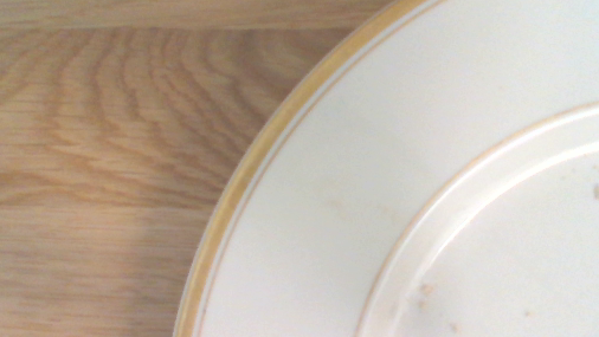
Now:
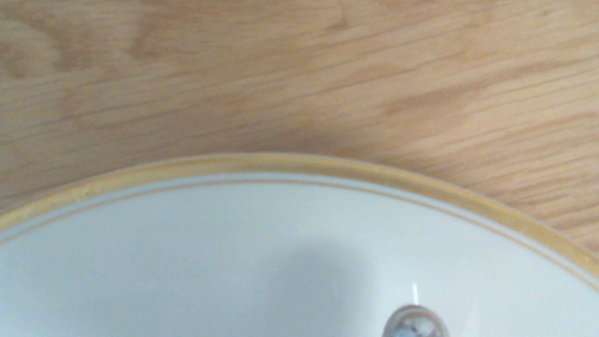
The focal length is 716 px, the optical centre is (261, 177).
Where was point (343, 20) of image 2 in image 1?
out of view
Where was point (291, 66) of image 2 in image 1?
out of view
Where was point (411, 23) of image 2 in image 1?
out of view
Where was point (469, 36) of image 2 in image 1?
out of view
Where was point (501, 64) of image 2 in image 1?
out of view
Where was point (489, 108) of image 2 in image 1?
out of view
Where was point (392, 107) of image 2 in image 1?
out of view
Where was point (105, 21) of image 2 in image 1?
out of view
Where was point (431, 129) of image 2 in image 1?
out of view
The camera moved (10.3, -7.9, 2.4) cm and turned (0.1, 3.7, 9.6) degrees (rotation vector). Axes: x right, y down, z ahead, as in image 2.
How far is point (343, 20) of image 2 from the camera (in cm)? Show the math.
In image 1: out of view, so can't triangulate
Depth by eye ≈ 18.5 cm
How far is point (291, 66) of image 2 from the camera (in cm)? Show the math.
In image 1: out of view, so can't triangulate
Depth by eye ≈ 18.5 cm
